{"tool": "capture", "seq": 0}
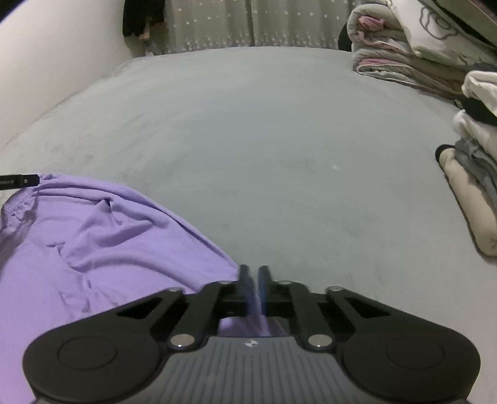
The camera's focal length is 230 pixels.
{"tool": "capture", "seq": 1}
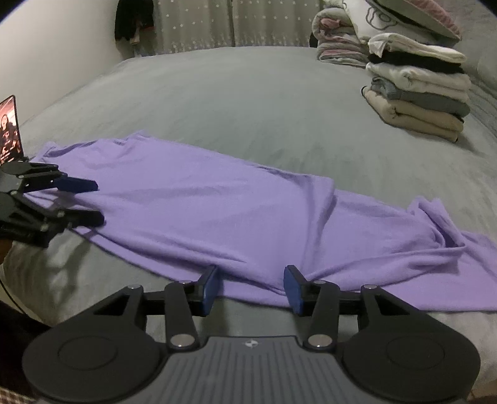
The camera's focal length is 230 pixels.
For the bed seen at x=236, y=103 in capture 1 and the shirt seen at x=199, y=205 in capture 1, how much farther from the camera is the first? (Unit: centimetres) 22.1 centimeters
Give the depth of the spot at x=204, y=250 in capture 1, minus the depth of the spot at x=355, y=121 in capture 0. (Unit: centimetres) -17.3 centimeters
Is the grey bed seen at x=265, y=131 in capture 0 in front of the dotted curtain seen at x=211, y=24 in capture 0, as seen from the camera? yes
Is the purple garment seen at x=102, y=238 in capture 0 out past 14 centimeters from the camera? yes
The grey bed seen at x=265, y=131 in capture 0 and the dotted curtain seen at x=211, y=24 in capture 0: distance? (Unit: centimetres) 235.7 centimeters
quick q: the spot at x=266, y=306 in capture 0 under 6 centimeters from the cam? no
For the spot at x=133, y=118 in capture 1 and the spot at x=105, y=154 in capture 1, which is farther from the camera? the spot at x=133, y=118 in capture 1
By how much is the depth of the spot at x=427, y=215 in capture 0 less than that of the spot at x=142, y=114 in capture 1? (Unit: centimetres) 25.9 centimeters
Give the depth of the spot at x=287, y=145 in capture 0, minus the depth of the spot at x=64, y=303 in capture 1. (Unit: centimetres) 14.5 centimeters
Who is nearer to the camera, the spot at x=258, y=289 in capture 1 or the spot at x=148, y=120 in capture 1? the spot at x=258, y=289 in capture 1
